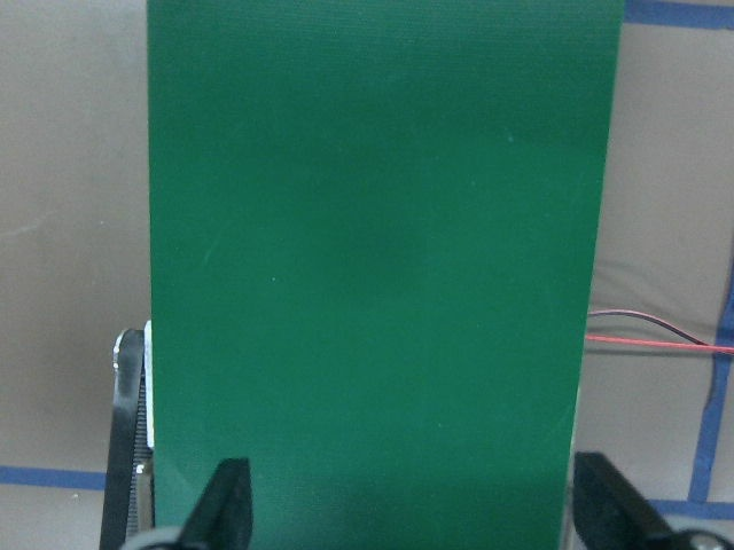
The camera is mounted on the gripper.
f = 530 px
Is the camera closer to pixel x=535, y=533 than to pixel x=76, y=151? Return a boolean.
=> True
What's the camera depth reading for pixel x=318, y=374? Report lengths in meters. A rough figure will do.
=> 0.18
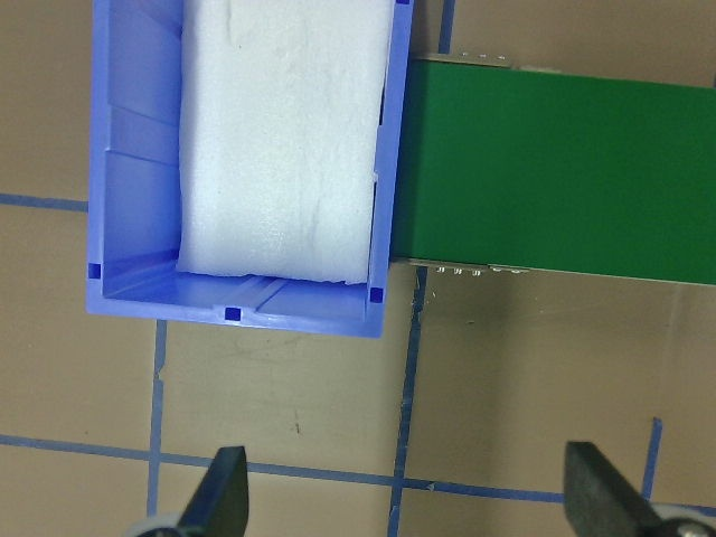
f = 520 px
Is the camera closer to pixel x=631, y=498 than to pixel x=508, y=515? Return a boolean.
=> True
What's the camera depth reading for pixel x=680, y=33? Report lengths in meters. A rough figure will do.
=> 0.45
